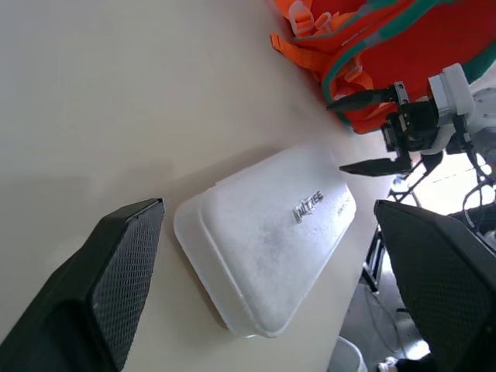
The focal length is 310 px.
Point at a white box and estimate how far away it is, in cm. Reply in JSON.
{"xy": [259, 236], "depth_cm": 17.5}
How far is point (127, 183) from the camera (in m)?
0.166
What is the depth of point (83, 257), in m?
0.063
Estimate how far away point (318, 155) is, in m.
0.298
